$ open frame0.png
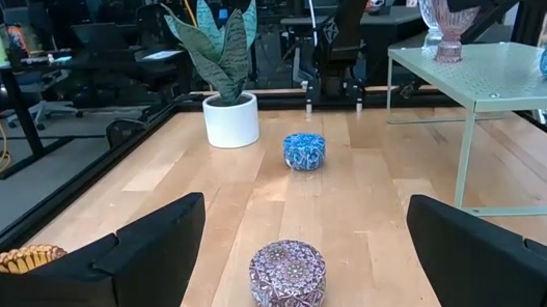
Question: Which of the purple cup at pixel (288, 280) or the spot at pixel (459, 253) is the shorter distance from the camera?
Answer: spot at pixel (459, 253)

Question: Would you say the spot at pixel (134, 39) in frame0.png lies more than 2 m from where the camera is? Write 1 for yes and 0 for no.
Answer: 1

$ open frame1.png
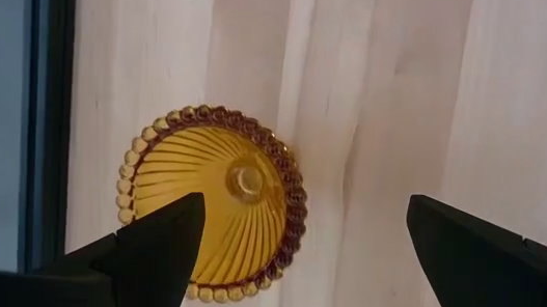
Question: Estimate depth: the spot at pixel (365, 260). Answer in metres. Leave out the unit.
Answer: 0.19

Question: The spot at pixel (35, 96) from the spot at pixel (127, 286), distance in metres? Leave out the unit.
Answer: 0.22

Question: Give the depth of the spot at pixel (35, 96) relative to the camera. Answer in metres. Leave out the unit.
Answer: 0.22

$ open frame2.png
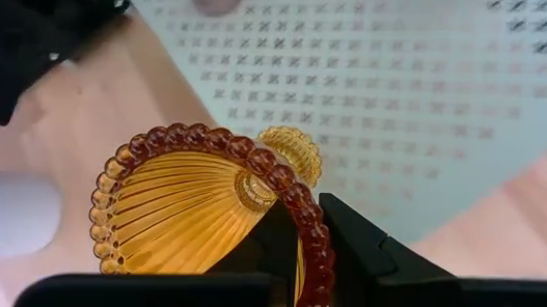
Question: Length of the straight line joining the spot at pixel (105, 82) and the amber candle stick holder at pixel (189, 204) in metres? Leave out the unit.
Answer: 0.37

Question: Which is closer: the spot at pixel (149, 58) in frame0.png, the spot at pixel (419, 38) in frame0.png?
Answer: spot at pixel (419, 38) in frame0.png

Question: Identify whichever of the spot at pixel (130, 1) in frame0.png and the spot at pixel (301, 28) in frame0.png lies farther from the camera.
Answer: spot at pixel (130, 1) in frame0.png

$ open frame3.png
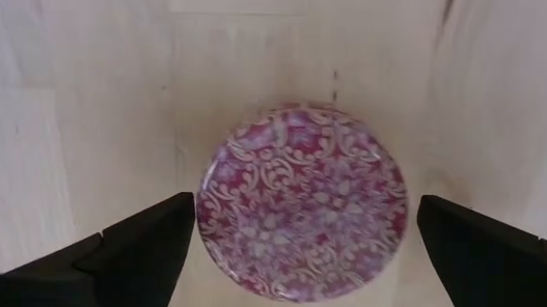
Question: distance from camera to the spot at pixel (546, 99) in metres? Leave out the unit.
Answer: 0.12

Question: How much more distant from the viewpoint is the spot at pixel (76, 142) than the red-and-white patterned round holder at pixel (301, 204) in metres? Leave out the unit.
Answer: 0.04

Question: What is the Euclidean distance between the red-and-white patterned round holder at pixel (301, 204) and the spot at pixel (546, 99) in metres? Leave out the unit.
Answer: 0.10

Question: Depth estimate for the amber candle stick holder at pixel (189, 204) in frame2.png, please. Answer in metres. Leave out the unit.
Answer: 0.11

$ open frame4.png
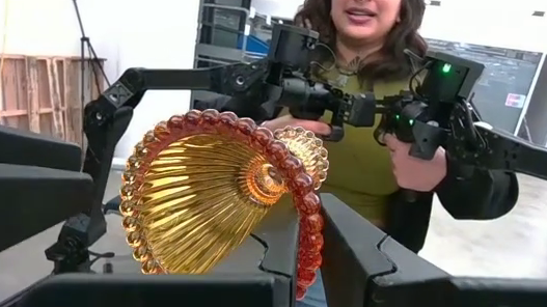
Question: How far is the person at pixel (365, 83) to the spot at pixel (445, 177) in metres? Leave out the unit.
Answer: 0.31

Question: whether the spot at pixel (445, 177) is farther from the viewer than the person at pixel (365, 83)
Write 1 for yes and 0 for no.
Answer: 0

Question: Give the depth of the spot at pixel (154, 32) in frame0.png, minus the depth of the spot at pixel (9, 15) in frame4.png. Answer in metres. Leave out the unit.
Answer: -0.46

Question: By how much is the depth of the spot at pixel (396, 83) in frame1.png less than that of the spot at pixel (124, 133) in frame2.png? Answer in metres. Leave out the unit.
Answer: 0.21

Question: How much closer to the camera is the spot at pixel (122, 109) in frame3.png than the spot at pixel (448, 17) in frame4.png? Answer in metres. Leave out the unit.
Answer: 4.26

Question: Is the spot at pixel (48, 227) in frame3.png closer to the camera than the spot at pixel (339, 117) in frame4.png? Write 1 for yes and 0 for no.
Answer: 1

